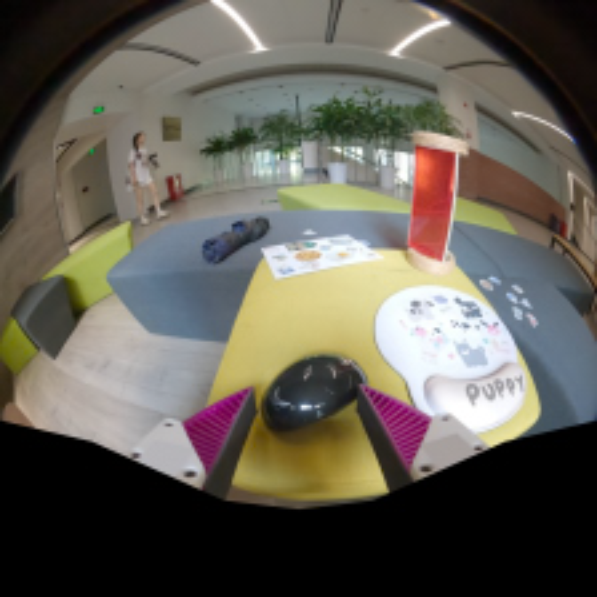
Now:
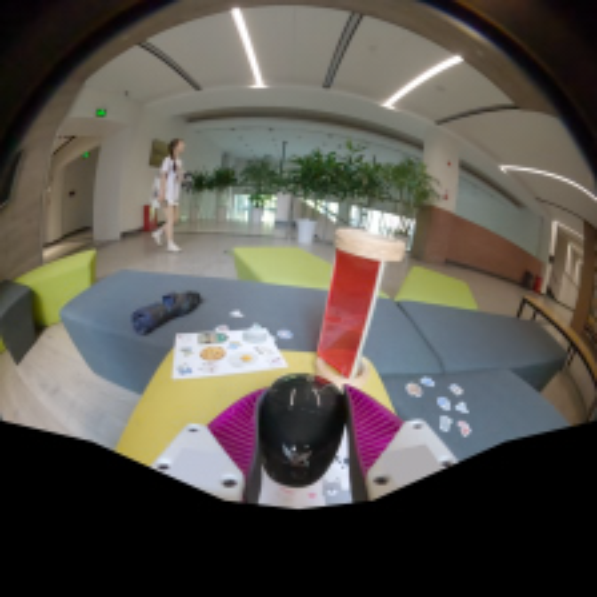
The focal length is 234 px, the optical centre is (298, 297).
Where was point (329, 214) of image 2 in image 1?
[357, 157]
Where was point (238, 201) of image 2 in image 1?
[261, 157]
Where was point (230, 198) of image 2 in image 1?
[253, 155]
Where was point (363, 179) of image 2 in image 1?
[386, 121]
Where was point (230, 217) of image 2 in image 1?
[256, 173]
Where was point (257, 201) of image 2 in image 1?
[281, 153]
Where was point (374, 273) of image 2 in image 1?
[451, 163]
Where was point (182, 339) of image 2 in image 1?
[270, 251]
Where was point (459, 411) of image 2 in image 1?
[525, 306]
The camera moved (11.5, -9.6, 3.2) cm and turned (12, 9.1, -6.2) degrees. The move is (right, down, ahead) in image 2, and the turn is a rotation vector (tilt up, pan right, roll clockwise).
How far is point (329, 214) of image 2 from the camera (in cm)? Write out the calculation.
In image 1: (357, 157)
Lens distortion: too large to triangulate
Depth by eye ≈ 488.7 cm
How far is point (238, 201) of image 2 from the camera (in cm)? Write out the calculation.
In image 1: (261, 157)
Lens distortion: too large to triangulate
Depth by eye ≈ 558.4 cm
